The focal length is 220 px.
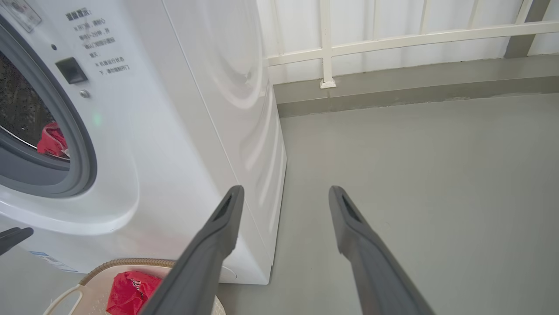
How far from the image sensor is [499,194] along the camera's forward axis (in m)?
0.55

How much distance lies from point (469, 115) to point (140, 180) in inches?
44.19

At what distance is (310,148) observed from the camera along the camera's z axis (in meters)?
0.86

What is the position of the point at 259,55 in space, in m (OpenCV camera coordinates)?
(-0.050, -0.289, 0.502)

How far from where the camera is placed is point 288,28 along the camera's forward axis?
1.02m

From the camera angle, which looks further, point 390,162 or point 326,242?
point 390,162

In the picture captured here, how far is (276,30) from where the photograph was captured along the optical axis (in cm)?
101.2

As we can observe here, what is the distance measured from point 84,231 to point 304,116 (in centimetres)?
94.6

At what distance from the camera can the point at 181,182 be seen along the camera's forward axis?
258mm

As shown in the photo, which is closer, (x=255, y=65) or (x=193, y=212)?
(x=193, y=212)

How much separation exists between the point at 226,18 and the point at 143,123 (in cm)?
22.0

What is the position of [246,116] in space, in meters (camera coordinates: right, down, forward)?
(-0.062, -0.108, 0.380)

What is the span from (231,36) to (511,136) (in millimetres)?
949

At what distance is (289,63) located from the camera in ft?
3.78

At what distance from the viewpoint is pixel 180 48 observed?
201 mm

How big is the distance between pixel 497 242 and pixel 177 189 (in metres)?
0.66

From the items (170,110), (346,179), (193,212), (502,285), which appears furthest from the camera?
(346,179)

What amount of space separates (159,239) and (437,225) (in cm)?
61.9

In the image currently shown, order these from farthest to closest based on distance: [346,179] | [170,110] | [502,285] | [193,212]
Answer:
[346,179] > [502,285] > [193,212] > [170,110]

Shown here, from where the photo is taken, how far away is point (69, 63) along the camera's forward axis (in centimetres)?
19.1

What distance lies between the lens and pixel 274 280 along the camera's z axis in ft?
1.64

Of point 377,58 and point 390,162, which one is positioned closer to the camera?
point 390,162

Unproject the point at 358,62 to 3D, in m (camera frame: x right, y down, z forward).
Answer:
(0.428, -0.628, 1.157)
